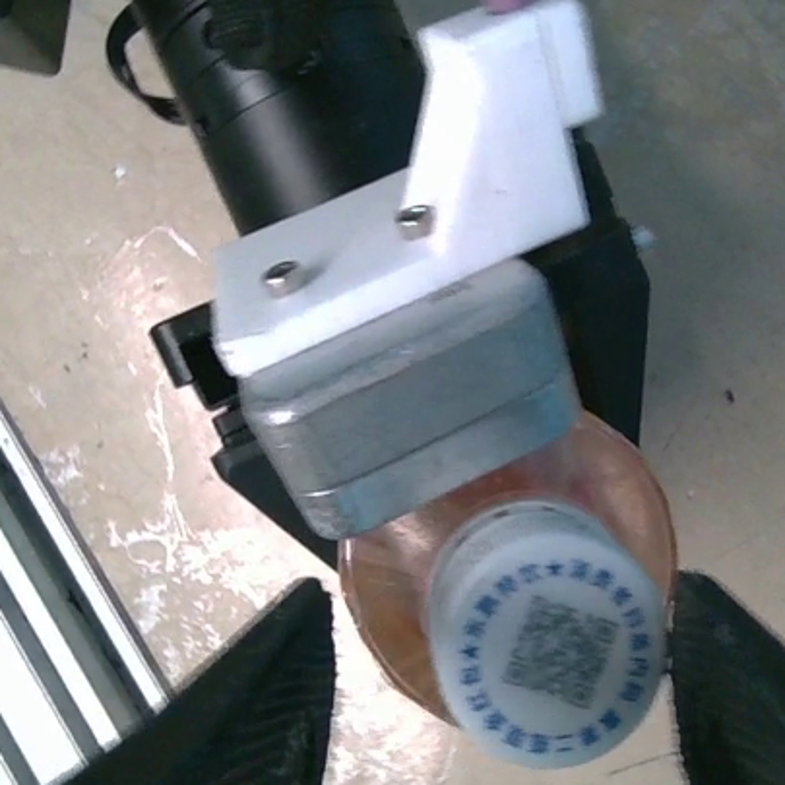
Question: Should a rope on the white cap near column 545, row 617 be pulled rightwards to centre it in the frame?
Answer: no

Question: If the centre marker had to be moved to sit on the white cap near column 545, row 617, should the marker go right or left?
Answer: right

